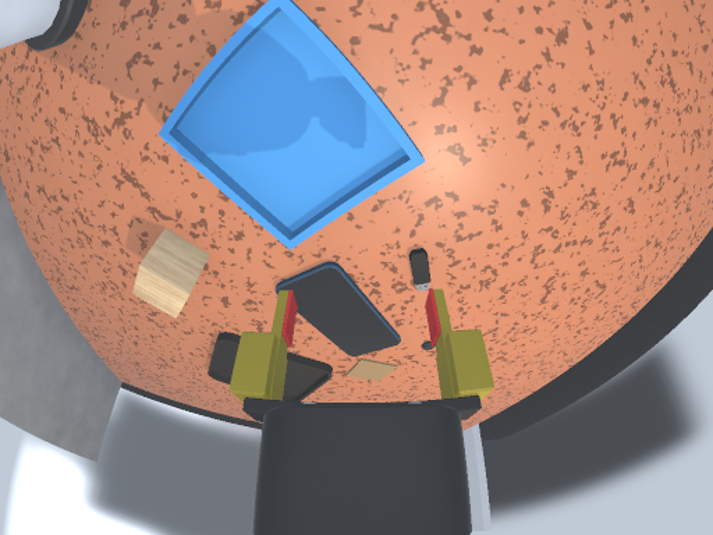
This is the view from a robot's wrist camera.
The depth of the plug at pixel (419, 268) is 264 mm.
Seen from the camera, the cube at pixel (169, 272) lies at a depth of 224 mm.
Taking depth into account, the phone at pixel (340, 309) and point (153, 211) are 217 mm apart.
The camera is separated from the tile at pixel (371, 369) by 421 mm.
